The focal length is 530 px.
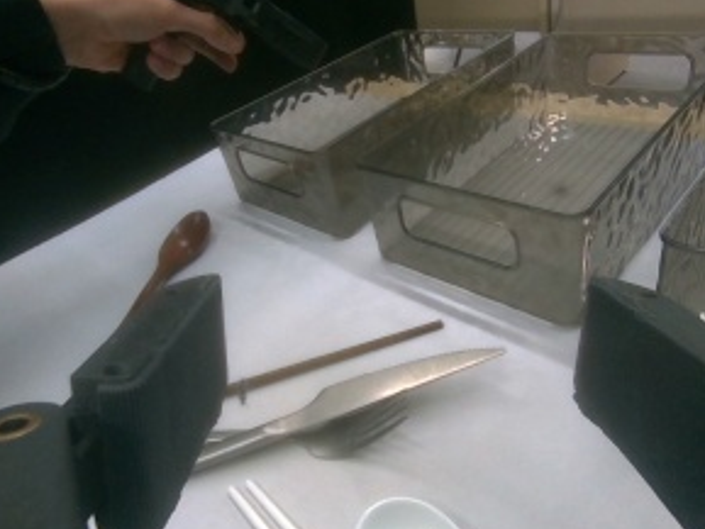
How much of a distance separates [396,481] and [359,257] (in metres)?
0.18

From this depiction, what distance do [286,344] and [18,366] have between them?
205 millimetres

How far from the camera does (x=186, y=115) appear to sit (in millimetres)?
1377

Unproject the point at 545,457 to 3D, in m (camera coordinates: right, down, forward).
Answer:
(0.088, 0.088, 0.239)

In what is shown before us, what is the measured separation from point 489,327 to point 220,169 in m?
0.37

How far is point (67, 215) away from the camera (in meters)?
1.27

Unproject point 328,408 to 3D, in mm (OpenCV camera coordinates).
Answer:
(-12, 73, 270)

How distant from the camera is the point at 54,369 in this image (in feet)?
1.20

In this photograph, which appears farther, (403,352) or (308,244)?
(308,244)

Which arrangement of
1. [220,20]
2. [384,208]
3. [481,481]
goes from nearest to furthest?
[481,481], [384,208], [220,20]

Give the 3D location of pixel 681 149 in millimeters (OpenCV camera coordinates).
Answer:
(207, -72, 332)

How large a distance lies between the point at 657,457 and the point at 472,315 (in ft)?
0.80

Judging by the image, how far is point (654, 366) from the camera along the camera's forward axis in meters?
0.08

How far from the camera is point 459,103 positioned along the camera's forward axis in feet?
1.31

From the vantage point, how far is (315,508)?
0.797 feet

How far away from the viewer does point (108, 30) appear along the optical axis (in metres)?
0.38

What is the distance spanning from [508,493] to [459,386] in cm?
6.3

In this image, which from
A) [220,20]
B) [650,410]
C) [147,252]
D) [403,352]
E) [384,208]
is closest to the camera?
[650,410]

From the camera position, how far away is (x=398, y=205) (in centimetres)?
33.3

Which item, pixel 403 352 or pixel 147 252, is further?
pixel 147 252

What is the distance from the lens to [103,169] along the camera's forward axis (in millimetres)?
1289

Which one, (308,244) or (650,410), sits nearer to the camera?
(650,410)

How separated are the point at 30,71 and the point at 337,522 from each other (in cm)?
34.7
